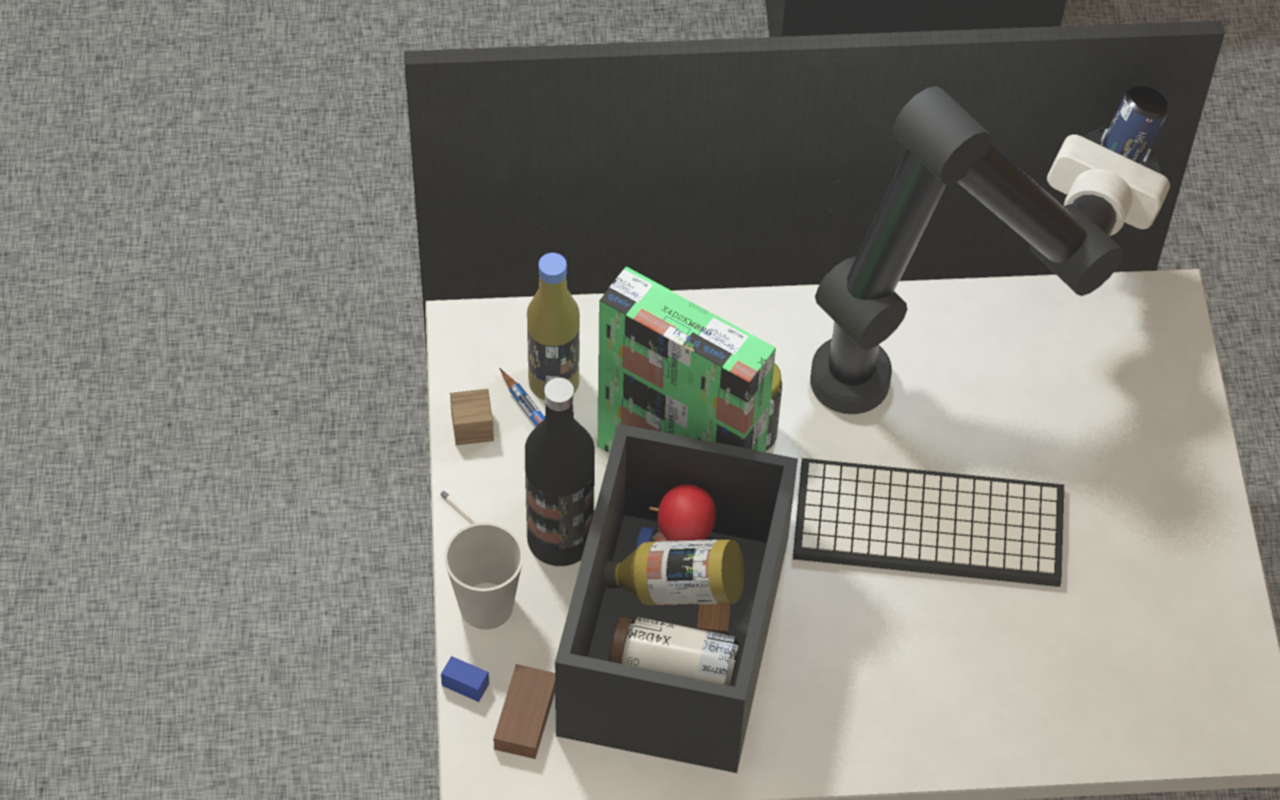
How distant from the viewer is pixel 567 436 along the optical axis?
3030 mm

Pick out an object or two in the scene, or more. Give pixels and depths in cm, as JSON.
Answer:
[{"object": "box", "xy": [678, 368], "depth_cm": 306.6}, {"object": "can", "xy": [1136, 123], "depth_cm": 333.3}]

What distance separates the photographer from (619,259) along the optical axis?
362.9 centimetres

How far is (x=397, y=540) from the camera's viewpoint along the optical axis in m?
4.045

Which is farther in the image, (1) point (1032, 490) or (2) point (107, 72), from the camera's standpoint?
(2) point (107, 72)

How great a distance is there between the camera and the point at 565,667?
2960 mm

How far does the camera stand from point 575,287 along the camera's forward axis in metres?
3.673

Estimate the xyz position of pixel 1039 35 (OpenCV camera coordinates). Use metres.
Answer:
(0.463, -0.423, 3.327)

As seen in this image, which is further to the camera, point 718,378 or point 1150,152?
point 1150,152

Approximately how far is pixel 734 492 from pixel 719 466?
0.167 feet

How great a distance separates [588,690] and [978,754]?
439 mm

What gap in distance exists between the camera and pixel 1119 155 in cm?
332.2

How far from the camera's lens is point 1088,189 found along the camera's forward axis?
3.269 m

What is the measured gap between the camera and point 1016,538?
322.5 cm

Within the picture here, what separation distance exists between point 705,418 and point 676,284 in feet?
1.954

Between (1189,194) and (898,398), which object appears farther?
(1189,194)

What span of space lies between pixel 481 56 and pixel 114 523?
1.101 m

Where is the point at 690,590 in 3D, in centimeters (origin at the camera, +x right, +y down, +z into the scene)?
(5.4, 20.4, 307.4)
